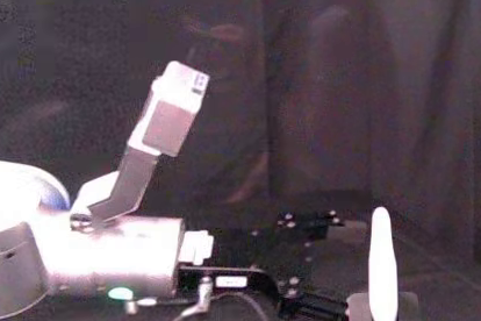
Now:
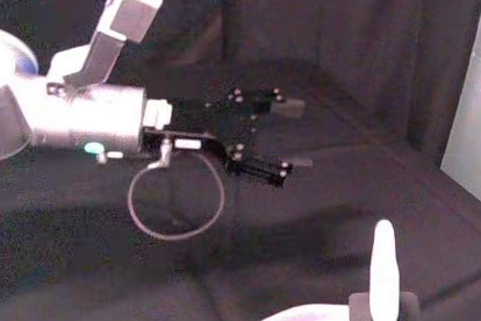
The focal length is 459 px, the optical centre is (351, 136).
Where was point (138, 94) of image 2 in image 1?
[175, 225]
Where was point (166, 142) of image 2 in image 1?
[206, 281]
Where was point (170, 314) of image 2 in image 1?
out of view
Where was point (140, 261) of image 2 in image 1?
out of view
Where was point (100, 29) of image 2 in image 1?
[131, 144]
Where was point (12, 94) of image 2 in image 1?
[31, 233]
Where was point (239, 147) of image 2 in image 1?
[293, 281]
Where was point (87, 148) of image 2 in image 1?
[112, 294]
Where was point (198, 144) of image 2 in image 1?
[243, 282]
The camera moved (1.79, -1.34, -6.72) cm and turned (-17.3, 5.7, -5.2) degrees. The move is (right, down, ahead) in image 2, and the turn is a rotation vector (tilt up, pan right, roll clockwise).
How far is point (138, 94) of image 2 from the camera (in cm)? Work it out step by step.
Match in image 1: (175, 225)
Lens distortion: small
With the camera's turn undone = (175, 225) rotated by (17.3, -5.7, 5.2) degrees = (120, 67)
Disparity in y = 67 − 94 = -27 px
Pixels from centre = 67 − 136 = -69 px
Depth = (focal length × move down − pixels from centre × move ahead) ÷ disparity = (459 × (-1.34) − (-69) × (-6.72)) ÷ (-27) = (-615.06 − 463.68) ÷ (-27) = -1078.74 ÷ (-27) = 40.0 cm
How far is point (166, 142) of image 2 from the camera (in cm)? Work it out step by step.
Match in image 1: (206, 281)
Lens distortion: small
With the camera's turn undone = (206, 281) rotated by (17.3, -5.7, 5.2) degrees = (155, 125)
Disparity in y = 125 − 142 = -17 px
Pixels from centre = 125 − 136 = -11 px
Depth = (focal length × move down − pixels from centre × move ahead) ÷ disparity = (459 × (-1.34) − (-11) × (-6.72)) ÷ (-17) = (-615.06 − 73.92) ÷ (-17) = -688.98 ÷ (-17) = 40.5 cm
